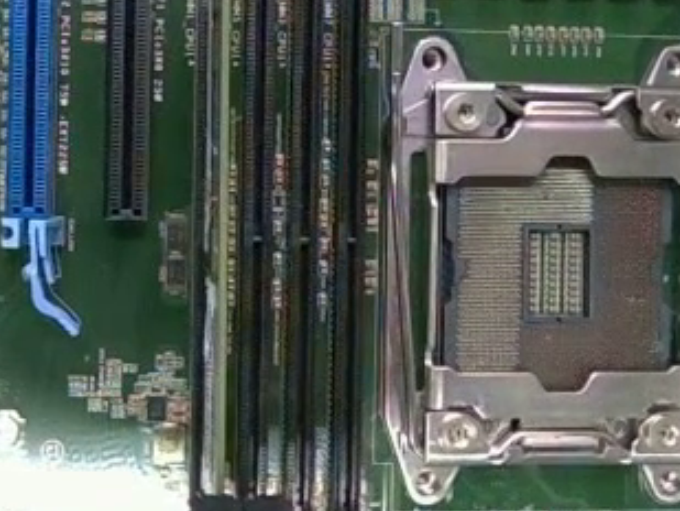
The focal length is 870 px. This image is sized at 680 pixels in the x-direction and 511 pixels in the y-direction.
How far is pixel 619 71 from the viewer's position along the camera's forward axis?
0.675ft

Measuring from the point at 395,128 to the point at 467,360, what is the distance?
5.3 cm

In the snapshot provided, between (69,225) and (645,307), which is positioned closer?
(69,225)

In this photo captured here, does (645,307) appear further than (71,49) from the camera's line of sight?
Yes

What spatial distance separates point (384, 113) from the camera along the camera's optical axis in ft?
0.637

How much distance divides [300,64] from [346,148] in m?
0.021

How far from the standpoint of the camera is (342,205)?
0.193m

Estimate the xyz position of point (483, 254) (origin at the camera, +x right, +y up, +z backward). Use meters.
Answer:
(0.031, 0.001, -0.199)

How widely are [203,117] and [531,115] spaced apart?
0.072 m

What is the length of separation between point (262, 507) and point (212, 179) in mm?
75

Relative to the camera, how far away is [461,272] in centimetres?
19.8

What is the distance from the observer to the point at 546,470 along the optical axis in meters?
0.207

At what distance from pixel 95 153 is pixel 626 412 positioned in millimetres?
130

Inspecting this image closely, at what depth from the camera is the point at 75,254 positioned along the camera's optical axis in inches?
7.23

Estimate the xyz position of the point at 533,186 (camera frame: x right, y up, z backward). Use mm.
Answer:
(42, 16, -200)

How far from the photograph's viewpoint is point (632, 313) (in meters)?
0.207

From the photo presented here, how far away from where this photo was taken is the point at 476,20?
0.650 feet

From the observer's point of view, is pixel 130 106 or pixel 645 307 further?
pixel 645 307

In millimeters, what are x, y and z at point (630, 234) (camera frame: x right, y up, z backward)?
(64, 5, -205)

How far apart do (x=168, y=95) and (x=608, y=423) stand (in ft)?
0.397

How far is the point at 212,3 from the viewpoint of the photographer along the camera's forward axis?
174mm
